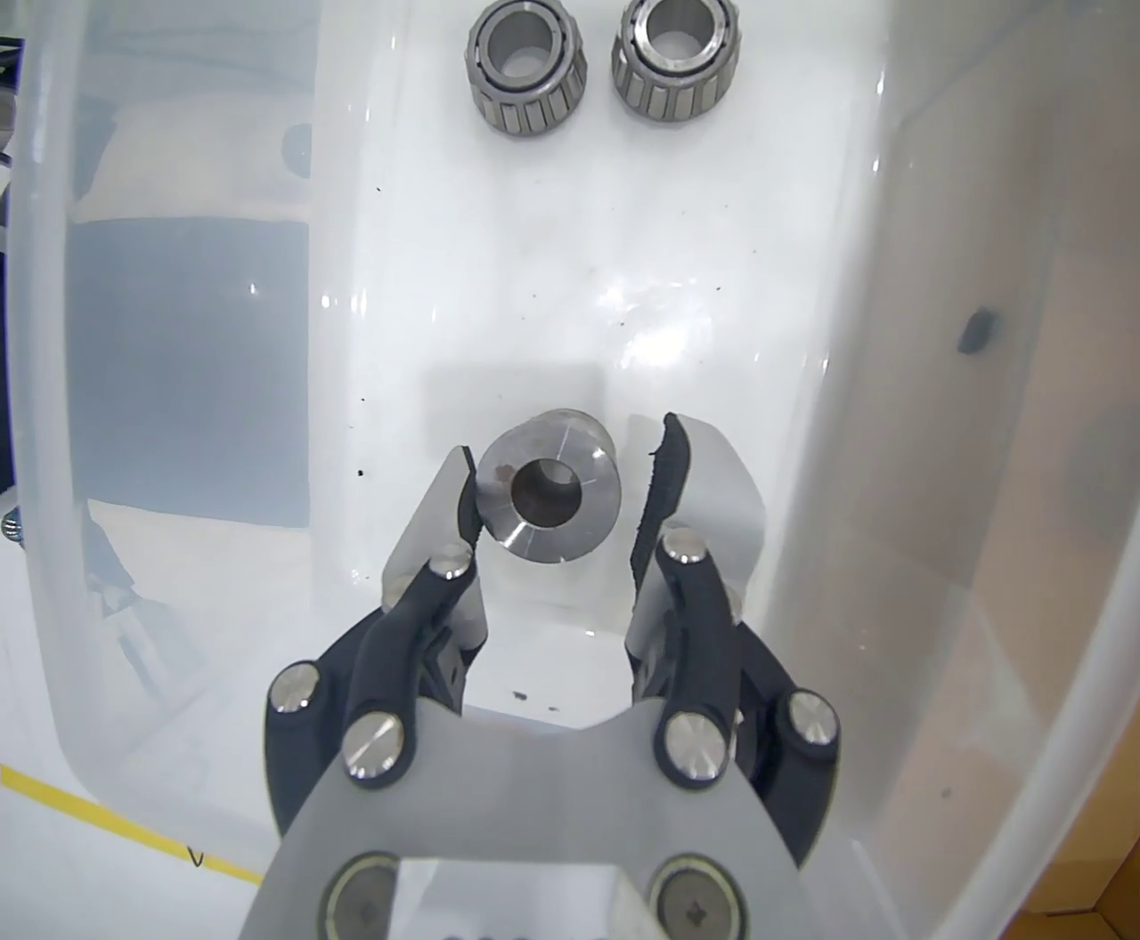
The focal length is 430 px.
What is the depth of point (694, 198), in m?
0.136
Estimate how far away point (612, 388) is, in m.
0.152
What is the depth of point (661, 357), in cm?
14.7
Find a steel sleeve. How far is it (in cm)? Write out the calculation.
Pixel: (545, 499)
Opposite edges: (536, 417), (558, 562)
Size in the image = √((558 − 536)² + (562 − 417)²) = 147 px
Real size ≈ 3.9 cm
Depth = focal length × real size / size in the image = 430 × 3.9 / 147 = 11.4 cm
